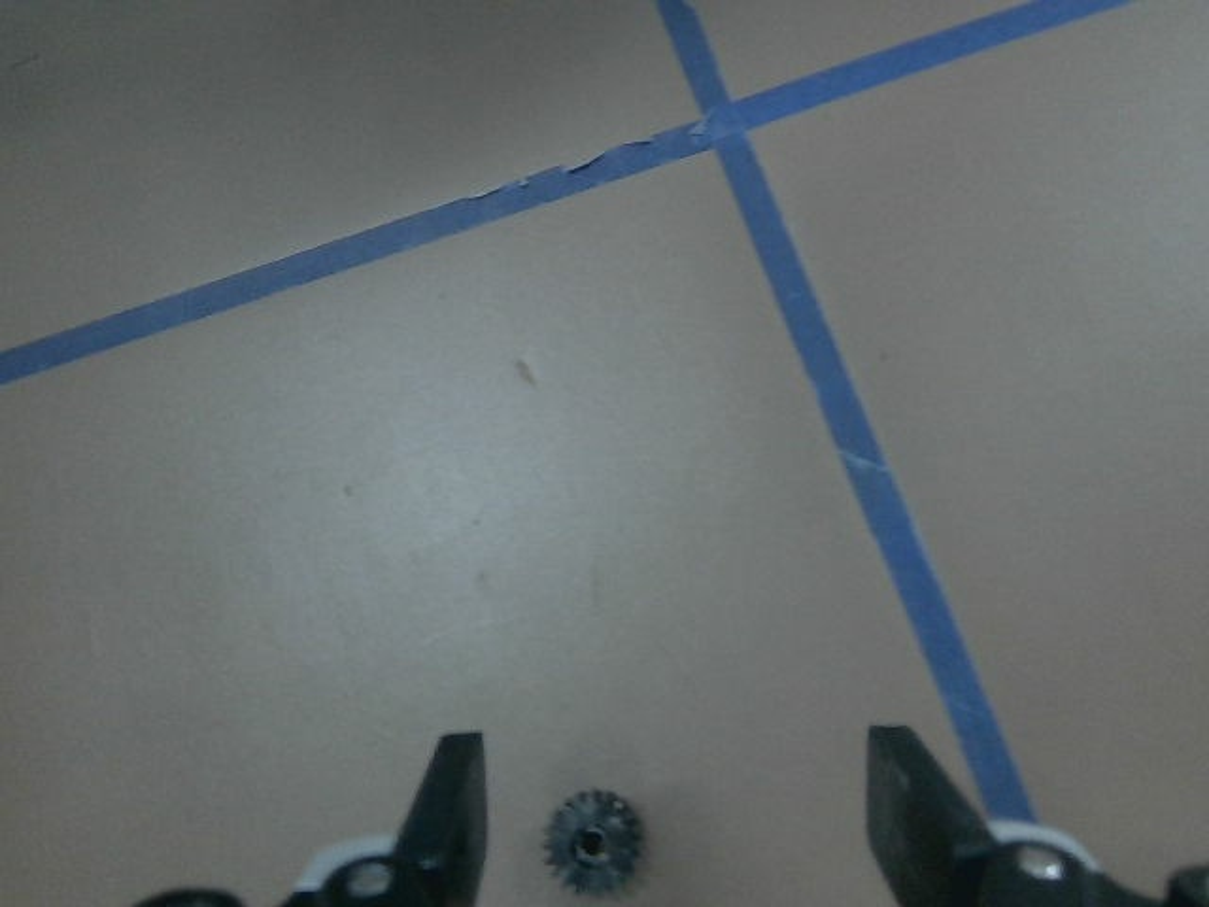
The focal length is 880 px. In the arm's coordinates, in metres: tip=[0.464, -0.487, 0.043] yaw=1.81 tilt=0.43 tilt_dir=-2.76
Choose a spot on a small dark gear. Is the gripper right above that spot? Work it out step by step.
Small dark gear: pixel (594, 836)
Spot straight below the gripper: (674, 762)
Gap right in the picture: about -0.018 m
Gap up in the picture: about -0.016 m
Picture right, in the arm's axes = (cos(yaw), sin(yaw)) = (cos(1.81), sin(1.81)) = (-0.237, 0.972)
Picture up, in the arm's axes = (-sin(yaw), cos(yaw)) = (-0.972, -0.237)
Move = gap right * picture right + gap up * picture up = -0.018 * (-0.237, 0.972) + (-0.016) * (-0.972, -0.237) = (0.020, -0.014) m
Goal = tip + move = (0.464, -0.487) + (0.020, -0.014) = (0.484, -0.501) m
Length of the move = sqrt(0.020^2 + (-0.014)^2) = 0.024 m
Lined up (within 0.02 m)? 0.024 >= 0.02, so no
